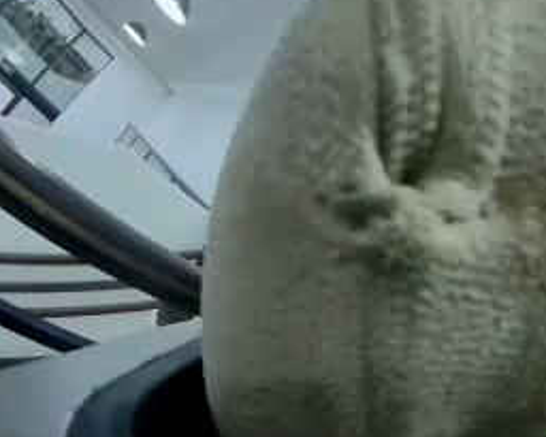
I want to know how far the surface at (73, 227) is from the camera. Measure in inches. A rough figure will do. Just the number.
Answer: 19
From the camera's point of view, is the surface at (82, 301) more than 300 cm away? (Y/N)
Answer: N
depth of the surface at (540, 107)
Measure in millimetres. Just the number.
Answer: 40
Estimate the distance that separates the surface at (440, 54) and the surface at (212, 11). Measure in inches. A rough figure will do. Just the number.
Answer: 215
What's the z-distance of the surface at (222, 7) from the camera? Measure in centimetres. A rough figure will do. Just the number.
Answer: 423
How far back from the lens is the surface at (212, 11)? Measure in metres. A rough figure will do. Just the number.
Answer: 4.43
